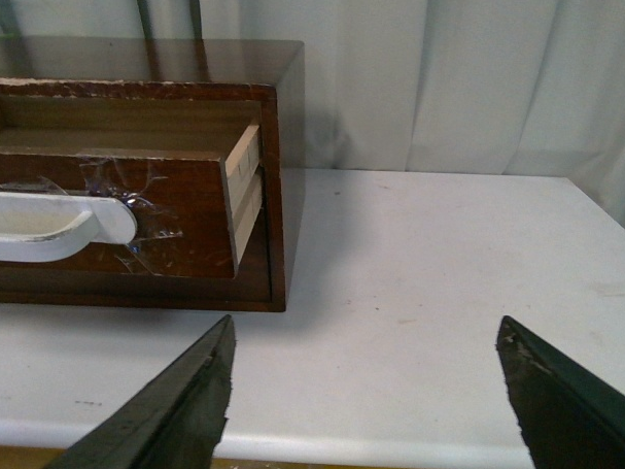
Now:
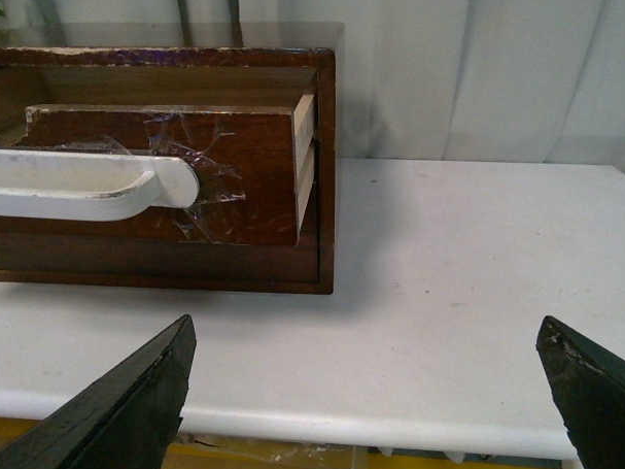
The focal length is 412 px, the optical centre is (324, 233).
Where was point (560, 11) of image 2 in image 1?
[513, 33]
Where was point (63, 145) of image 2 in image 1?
[0, 185]
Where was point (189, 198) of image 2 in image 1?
[128, 235]
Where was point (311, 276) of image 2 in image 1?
[264, 295]
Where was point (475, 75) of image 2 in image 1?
[434, 91]
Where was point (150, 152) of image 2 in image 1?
[87, 192]
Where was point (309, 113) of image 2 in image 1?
[251, 146]
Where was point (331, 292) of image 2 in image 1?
[283, 310]
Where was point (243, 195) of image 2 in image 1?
[180, 232]
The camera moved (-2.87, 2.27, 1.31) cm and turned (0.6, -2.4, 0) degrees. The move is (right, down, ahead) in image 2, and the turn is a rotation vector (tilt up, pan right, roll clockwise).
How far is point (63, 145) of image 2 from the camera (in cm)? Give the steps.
In image 1: (0, 185)
Lens distortion: small
With the camera's turn undone = (0, 185) rotated by (-0.6, 2.4, 0) degrees = (27, 191)
Parallax in y = 191 - 145 = 46 px
Pixels from centre = 191 - 233 = -42 px
Depth = (focal length * move down - pixels from centre * move ahead) / parallax = (412 * 2.27 - (-42) * 1.31) / 46 = (935.24 - (-55.02)) / 46 = 990.26 / 46 = 21.5 cm
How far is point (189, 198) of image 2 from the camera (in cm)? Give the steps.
In image 1: (128, 235)
Lens distortion: small
With the camera's turn undone = (128, 235) rotated by (-0.6, 2.4, 0) degrees = (149, 239)
Parallax in y = 239 - 198 = 41 px
Pixels from centre = 239 - 233 = 6 px
Depth = (focal length * move down - pixels from centre * move ahead) / parallax = (412 * 2.27 - 6 * 1.31) / 41 = (935.24 - 7.86) / 41 = 927.38 / 41 = 22.6 cm
